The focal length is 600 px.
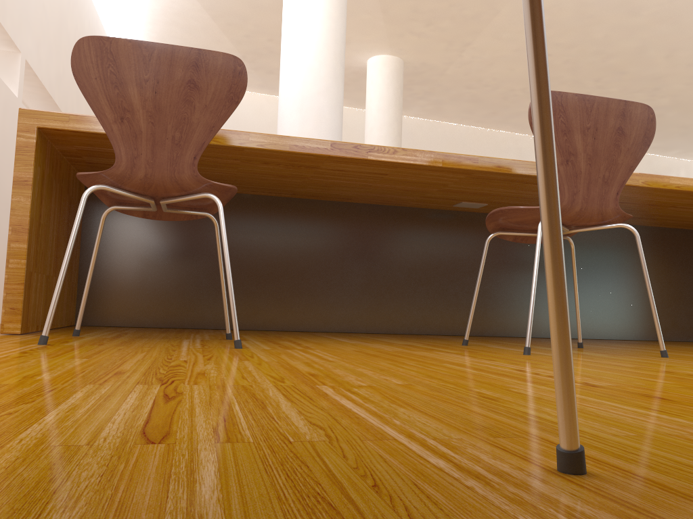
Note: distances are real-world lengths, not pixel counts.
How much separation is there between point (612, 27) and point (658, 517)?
674cm

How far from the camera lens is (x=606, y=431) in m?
0.51

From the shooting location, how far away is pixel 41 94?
4.04m

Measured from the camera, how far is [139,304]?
234cm

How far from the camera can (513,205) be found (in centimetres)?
251

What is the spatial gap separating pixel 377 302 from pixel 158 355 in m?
1.53

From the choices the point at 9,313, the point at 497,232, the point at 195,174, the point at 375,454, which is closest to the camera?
the point at 375,454

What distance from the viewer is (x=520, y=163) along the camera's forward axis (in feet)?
6.46

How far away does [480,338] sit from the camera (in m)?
2.48

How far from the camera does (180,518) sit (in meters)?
0.27

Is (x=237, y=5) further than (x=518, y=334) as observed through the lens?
Yes

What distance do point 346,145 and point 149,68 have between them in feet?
2.14

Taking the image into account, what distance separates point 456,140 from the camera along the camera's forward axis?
884cm

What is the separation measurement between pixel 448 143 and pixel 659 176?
22.5ft

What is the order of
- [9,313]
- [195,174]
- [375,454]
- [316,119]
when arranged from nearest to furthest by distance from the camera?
[375,454] → [195,174] → [9,313] → [316,119]

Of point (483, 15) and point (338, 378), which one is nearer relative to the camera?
point (338, 378)

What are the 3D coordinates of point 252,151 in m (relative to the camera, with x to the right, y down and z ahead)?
(-0.28, -0.32, 1.79)

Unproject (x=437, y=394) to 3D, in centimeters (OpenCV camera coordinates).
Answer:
(11, 16, 71)

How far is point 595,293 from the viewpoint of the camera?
2.84 meters

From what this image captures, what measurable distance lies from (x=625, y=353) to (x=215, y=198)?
3.99 ft

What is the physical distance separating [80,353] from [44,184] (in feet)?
2.72

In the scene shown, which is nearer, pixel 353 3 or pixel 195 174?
pixel 195 174

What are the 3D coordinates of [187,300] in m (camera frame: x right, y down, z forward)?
(-0.63, 0.16, 2.38)
